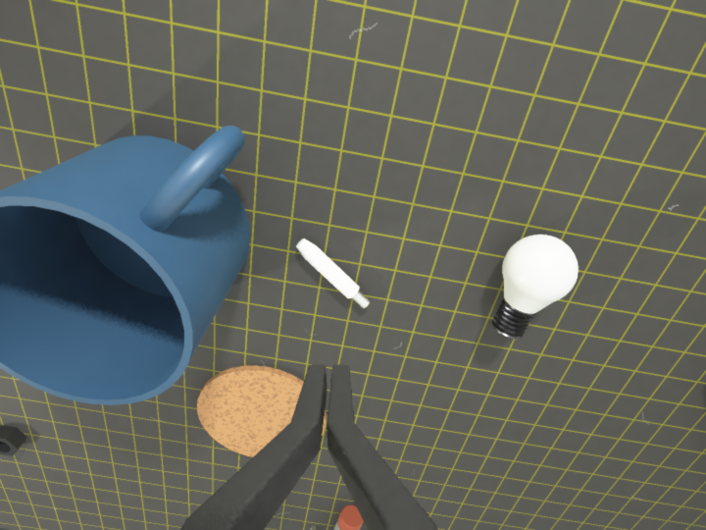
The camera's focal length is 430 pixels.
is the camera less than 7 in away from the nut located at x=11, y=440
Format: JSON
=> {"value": false}
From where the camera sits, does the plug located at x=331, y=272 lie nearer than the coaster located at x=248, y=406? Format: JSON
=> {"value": true}
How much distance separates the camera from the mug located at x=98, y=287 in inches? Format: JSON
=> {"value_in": 8.6}
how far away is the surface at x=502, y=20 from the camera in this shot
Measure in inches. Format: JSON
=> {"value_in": 6.5}
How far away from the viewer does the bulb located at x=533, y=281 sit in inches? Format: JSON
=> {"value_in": 7.4}
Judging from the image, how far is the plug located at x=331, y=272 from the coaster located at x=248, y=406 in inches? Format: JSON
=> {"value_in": 4.8}
